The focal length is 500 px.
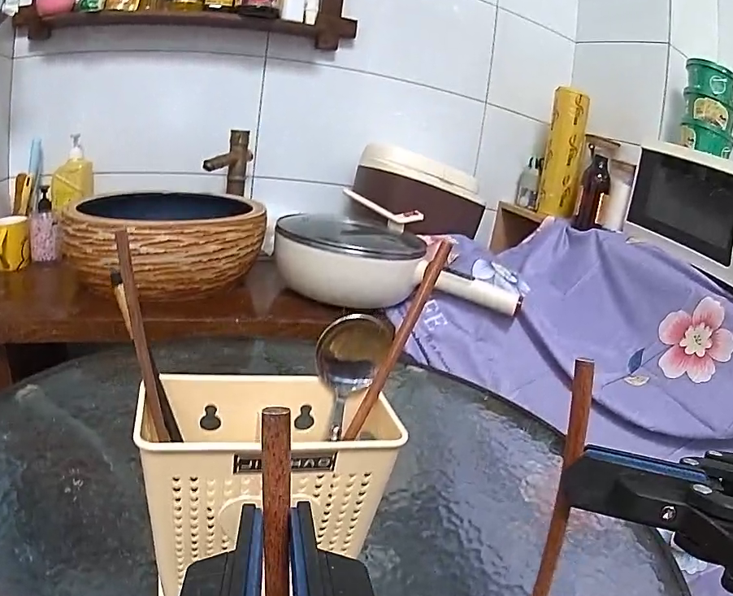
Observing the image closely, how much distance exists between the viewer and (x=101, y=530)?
1.059ft

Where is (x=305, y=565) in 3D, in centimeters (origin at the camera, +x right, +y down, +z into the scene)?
(-1.1, 5.2, 8.6)

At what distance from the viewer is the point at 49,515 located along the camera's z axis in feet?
1.05

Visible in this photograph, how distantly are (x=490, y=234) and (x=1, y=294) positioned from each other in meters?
1.25

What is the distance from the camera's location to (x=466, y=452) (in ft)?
1.77

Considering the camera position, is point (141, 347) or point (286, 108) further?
point (286, 108)

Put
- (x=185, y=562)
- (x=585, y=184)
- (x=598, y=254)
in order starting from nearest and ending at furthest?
(x=185, y=562) < (x=598, y=254) < (x=585, y=184)

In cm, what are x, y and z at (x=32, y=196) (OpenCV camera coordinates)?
(-71.7, -26.0, 91.2)

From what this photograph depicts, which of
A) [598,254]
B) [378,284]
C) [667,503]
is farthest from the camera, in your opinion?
[598,254]

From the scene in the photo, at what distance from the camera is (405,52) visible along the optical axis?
3.842ft

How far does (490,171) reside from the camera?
1364 millimetres

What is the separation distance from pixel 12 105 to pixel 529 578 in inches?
50.53

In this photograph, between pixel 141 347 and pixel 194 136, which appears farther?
pixel 194 136

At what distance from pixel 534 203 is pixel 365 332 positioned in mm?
1184

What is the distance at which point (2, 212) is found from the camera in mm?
886

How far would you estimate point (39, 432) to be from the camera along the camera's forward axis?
415mm

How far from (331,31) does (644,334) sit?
91.8 centimetres

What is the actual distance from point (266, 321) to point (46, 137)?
0.72 metres

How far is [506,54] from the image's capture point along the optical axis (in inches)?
49.46

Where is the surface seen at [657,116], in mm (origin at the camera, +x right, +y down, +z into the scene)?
(752, -487, 1057)

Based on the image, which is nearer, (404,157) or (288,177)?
(404,157)

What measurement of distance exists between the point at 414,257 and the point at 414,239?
0.09 m

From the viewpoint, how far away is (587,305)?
98.5cm
